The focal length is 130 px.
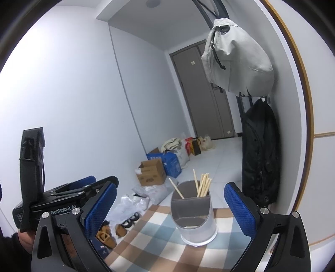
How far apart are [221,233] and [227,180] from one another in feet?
3.199

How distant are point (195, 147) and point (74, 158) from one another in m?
1.689

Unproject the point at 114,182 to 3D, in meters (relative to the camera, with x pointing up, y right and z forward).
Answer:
(-0.051, -0.077, 0.159)

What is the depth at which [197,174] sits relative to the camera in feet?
4.895

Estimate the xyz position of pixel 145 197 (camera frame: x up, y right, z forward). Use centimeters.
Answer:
(-54.4, -26.1, 124.1)

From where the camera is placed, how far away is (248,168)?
1.309 feet

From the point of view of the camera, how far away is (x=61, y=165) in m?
0.731

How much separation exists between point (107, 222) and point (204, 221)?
39.59 inches

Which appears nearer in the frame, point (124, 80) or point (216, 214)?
point (216, 214)

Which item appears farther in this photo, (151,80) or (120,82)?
(151,80)

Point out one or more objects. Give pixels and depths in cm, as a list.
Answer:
- checked tablecloth (159,241): 34.2 cm
- grey divided utensil holder (194,217): 28.4 cm

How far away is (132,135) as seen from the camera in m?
1.413

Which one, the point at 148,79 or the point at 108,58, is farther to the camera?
the point at 148,79

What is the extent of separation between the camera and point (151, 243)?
334 millimetres

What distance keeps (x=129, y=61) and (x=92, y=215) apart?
190.7 cm

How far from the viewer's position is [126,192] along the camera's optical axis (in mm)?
1233

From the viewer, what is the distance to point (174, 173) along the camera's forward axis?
1.533 meters

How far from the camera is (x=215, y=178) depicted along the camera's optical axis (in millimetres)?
1297
